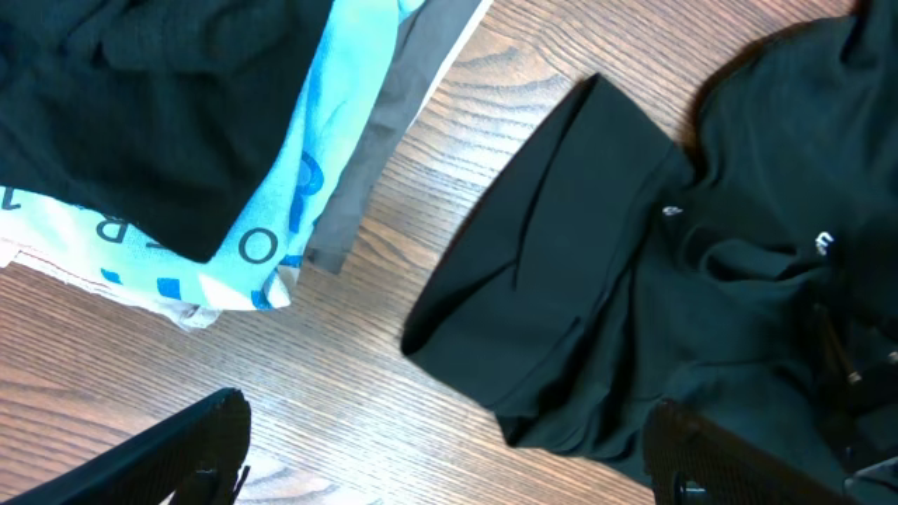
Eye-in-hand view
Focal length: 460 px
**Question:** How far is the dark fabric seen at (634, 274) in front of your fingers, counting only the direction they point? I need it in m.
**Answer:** Around 0.179 m forward.

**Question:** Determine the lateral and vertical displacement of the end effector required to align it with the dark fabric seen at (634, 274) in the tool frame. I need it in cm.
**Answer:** Move the gripper 11.5 cm to the right and 6.4 cm down.

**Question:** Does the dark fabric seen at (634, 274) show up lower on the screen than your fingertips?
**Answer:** No.

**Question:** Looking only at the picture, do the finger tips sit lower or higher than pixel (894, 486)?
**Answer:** In the picture, the finger tips appear higher than pixel (894, 486).

